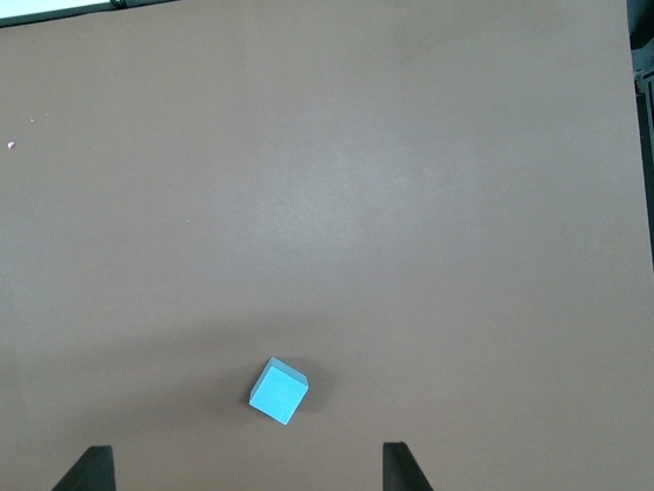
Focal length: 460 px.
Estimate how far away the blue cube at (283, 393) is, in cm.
60.7
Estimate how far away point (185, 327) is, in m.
0.66
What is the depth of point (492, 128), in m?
0.65
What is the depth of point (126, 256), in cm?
65.4
